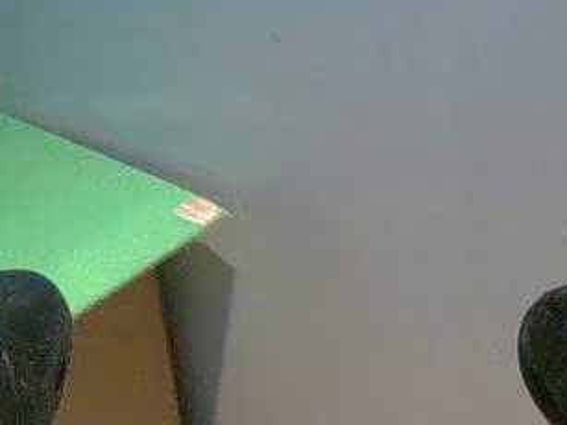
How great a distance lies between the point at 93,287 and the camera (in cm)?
43.4

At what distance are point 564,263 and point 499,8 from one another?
137 millimetres

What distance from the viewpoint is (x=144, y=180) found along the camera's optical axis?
545 millimetres

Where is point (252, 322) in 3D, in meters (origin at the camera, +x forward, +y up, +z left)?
(0.579, -0.088, 0.026)

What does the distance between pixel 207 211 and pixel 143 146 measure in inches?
3.57

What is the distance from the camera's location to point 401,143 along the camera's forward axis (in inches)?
16.89

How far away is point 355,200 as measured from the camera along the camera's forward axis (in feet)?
1.527

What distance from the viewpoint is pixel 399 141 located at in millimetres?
429

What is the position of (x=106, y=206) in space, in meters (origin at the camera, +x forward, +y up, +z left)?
(0.516, 0.004, 0.125)

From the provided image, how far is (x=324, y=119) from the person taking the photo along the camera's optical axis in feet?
1.486

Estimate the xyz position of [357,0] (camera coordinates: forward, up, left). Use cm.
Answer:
(40.7, 11.2, -3.9)

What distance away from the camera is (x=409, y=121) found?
420mm

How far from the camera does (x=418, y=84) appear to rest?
407 millimetres

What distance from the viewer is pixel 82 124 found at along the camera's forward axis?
0.594m
